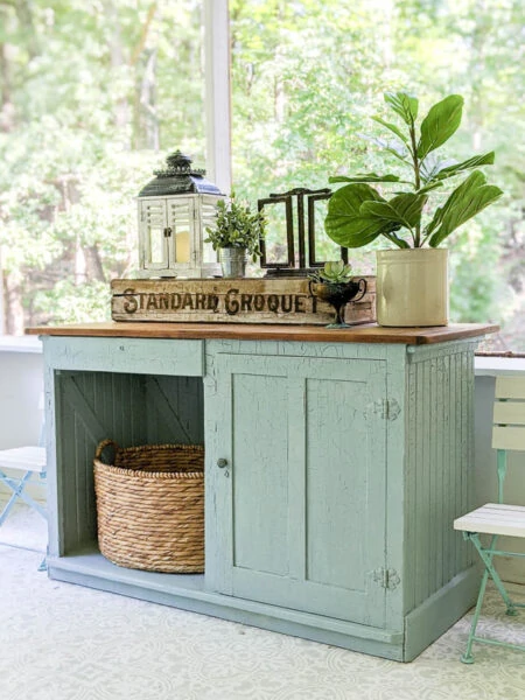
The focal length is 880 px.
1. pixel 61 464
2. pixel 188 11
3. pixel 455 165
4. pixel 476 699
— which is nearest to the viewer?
pixel 476 699

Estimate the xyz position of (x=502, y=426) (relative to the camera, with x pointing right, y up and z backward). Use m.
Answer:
(0.87, -0.28, -3.22)

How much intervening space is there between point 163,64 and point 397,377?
11.3ft

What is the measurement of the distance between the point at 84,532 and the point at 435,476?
158 centimetres

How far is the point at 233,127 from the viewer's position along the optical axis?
4316 mm

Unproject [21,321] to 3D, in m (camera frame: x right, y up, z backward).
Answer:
(-1.44, 0.17, -5.28)

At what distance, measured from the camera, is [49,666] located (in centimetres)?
282

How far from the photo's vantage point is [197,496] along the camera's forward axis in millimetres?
3342

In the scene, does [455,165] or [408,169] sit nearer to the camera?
[455,165]

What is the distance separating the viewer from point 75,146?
548 cm

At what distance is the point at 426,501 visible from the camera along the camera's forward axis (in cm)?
292

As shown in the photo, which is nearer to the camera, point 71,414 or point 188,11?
point 71,414

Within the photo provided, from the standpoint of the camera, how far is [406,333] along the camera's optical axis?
2752 millimetres

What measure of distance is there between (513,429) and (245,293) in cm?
109

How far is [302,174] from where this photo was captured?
4156 mm

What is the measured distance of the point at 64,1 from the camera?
240 inches

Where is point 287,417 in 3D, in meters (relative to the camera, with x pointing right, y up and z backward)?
(0.08, -0.23, -2.98)

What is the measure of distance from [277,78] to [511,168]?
1.19 meters

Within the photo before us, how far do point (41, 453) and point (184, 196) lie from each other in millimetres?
1387

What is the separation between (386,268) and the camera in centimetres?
304

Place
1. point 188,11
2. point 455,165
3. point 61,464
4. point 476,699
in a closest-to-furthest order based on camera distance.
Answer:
1. point 476,699
2. point 455,165
3. point 61,464
4. point 188,11

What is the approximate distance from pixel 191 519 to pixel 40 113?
374 cm

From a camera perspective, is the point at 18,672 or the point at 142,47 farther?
the point at 142,47
